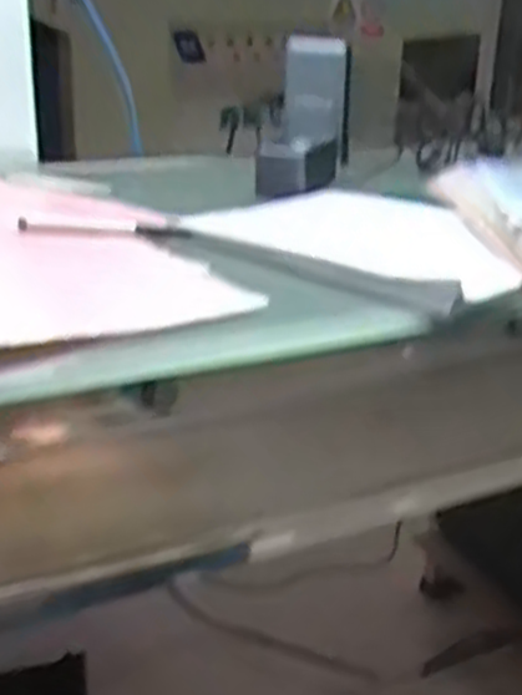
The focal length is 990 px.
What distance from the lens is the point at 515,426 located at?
0.743 meters

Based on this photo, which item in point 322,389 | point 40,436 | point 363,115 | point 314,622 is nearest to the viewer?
point 40,436

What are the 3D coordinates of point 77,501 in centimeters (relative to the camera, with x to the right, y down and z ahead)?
(-11.1, 9.4, 60.4)

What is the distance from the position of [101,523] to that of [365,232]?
41.9cm

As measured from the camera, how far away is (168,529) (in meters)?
0.662

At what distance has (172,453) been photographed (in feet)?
2.088

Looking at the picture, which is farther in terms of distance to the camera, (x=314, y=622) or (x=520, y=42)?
(x=314, y=622)

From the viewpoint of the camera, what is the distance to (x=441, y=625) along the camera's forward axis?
62.22 inches

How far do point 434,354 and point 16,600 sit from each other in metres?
0.321

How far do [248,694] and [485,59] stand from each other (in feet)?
3.268

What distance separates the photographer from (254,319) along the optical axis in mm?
636

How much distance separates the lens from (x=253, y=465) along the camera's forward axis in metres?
0.677

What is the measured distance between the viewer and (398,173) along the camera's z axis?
3.575ft

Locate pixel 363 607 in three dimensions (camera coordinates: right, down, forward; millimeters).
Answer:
(161, 411, 1529)

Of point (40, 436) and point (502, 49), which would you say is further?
point (502, 49)

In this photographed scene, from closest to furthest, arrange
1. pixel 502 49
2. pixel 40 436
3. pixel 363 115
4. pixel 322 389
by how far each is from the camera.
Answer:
1. pixel 40 436
2. pixel 322 389
3. pixel 363 115
4. pixel 502 49

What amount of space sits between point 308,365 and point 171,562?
0.554ft

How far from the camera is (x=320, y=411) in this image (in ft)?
2.225

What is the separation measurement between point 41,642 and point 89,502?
0.700 metres

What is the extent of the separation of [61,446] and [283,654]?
41.73 inches

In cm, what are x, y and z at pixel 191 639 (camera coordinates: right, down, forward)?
(-10.2, 42.6, 141.9)

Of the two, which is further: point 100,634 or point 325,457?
point 100,634

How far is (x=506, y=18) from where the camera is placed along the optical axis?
4.187 ft
